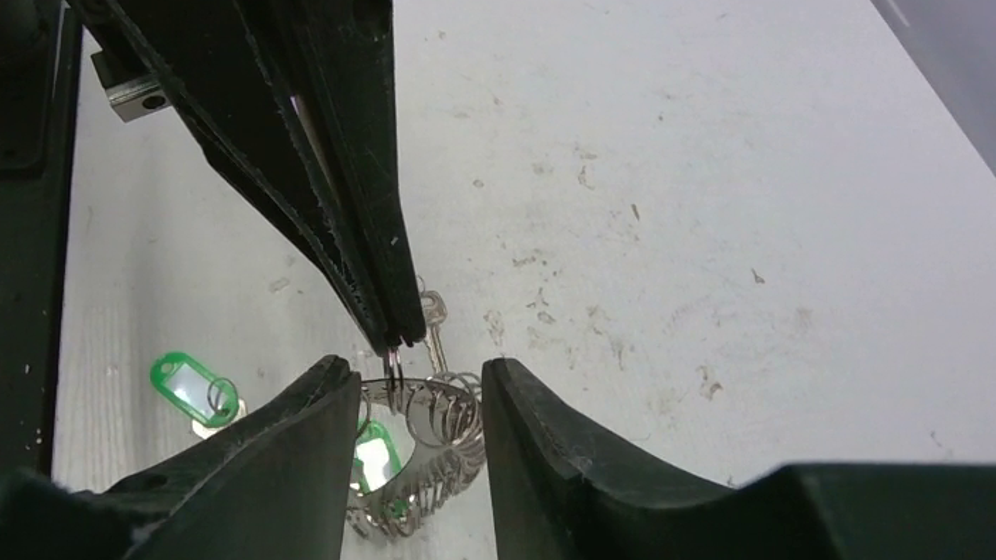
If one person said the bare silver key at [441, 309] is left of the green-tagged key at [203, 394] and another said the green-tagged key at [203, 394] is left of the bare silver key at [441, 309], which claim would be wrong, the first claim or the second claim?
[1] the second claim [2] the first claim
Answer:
[2] the first claim
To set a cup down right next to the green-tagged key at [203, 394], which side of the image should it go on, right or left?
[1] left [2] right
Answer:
[1] left
